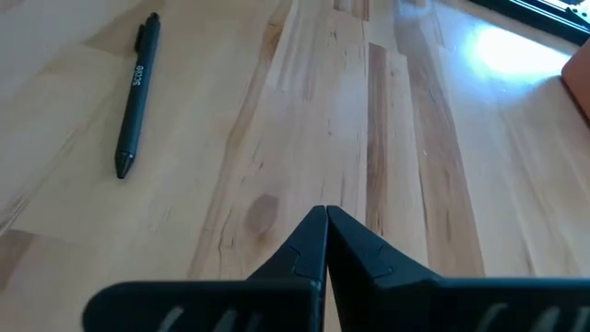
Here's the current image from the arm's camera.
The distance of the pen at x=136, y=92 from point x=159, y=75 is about 2.6 centimeters.
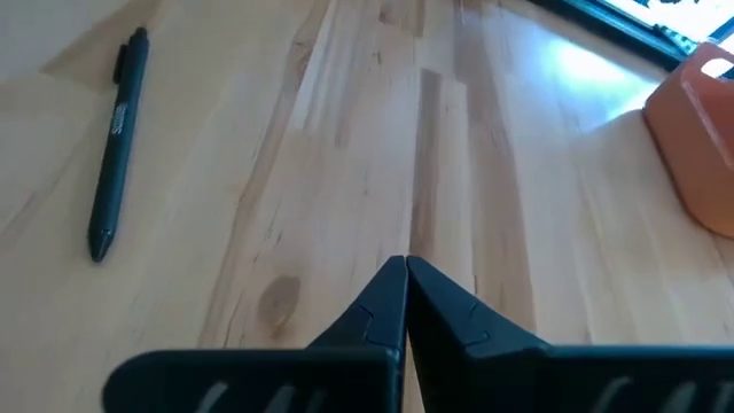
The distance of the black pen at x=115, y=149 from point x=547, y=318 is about 25.7 centimeters.
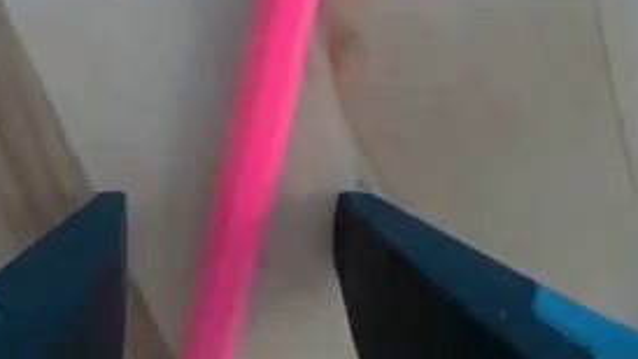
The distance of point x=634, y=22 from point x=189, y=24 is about 5.5 centimeters.
